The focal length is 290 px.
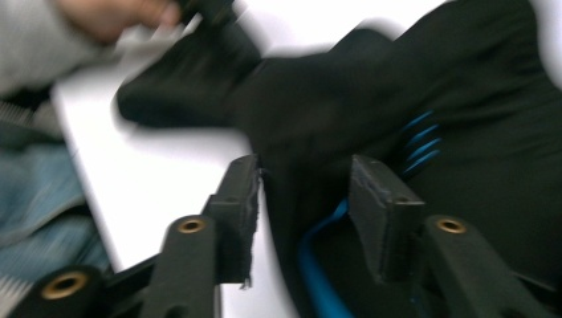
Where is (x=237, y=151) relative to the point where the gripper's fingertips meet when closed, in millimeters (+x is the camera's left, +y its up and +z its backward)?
(43, 12, -116)

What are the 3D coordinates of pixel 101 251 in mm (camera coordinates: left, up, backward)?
(151, -78, -241)

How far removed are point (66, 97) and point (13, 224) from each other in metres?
0.139

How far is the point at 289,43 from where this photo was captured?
0.307 meters

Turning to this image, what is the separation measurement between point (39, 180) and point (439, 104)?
1.146 ft

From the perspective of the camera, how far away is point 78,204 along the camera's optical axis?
25.5cm

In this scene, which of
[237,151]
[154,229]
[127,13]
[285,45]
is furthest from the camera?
[285,45]

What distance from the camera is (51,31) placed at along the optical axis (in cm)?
27.3

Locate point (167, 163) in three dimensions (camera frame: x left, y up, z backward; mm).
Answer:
(91, -4, -232)

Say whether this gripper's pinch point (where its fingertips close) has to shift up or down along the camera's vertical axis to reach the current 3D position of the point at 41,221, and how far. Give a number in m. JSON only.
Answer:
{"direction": "down", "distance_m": 0.046}

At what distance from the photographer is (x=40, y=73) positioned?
0.303 m

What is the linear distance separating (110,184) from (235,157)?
101mm

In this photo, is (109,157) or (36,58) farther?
(36,58)

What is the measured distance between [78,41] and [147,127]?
0.128 meters

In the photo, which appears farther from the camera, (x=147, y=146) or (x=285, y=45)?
(x=285, y=45)

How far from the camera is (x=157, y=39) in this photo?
352 millimetres

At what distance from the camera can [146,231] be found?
0.198 metres

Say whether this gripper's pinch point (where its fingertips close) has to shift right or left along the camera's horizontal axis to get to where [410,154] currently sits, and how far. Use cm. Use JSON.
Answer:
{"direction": "right", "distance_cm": 8.6}

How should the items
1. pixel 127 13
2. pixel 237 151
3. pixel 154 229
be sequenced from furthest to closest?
pixel 127 13 > pixel 237 151 > pixel 154 229

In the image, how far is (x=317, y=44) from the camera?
299 mm

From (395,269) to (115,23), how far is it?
0.315m

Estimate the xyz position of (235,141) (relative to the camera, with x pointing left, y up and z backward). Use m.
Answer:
(0.037, 0.014, -0.237)

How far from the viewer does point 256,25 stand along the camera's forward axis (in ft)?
1.108

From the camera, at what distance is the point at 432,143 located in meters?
0.215

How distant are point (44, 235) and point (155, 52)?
8.56 inches

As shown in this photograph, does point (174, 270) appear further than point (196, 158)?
No

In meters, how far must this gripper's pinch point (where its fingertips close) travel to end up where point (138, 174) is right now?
0.169
